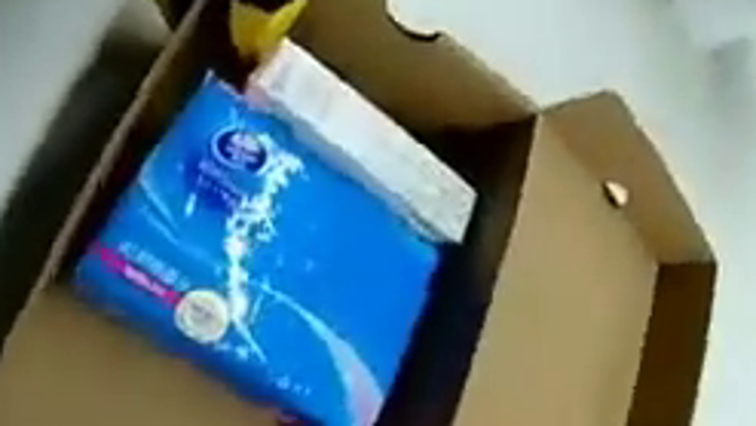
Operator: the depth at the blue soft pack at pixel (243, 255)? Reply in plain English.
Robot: The blue soft pack at pixel (243, 255) has a depth from the camera of 242 mm.
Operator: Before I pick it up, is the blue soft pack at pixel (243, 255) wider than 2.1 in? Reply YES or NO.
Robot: YES
